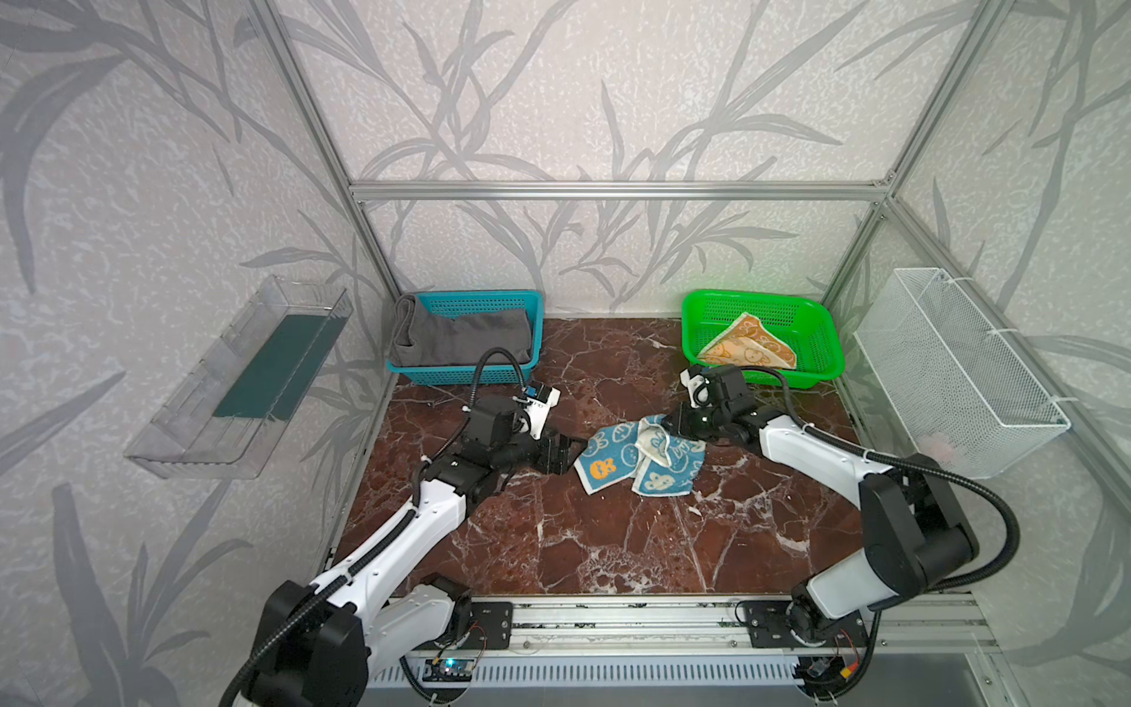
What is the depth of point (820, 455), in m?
0.555
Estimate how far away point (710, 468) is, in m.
0.946
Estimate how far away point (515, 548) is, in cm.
83.9
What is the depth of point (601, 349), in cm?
116.4
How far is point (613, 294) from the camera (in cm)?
122.7
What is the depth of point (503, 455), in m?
0.670
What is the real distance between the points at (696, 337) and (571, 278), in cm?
38.1
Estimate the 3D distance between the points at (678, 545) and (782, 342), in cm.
61.5
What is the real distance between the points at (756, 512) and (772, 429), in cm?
34.1
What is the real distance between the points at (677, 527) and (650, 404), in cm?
29.5
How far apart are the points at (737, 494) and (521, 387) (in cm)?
52.6
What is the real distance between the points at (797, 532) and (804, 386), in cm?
38.0
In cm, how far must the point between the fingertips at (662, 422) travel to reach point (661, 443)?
5.2
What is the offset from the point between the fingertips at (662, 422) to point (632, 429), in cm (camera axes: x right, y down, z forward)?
-5.8, 2.4, 5.5
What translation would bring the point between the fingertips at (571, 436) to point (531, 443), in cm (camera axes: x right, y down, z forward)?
-6.1, -0.7, -9.7
